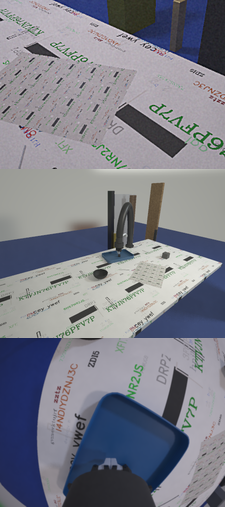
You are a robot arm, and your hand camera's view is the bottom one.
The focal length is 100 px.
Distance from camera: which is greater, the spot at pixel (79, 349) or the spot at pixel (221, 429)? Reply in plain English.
The spot at pixel (221, 429), by depth.
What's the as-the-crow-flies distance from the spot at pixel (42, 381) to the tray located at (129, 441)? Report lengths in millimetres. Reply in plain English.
I get 1278 millimeters.
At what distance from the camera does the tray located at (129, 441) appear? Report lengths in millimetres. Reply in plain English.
About 159 millimeters from the camera.
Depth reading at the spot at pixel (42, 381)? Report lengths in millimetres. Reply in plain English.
The depth is 908 millimeters.
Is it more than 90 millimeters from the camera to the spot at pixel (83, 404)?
yes
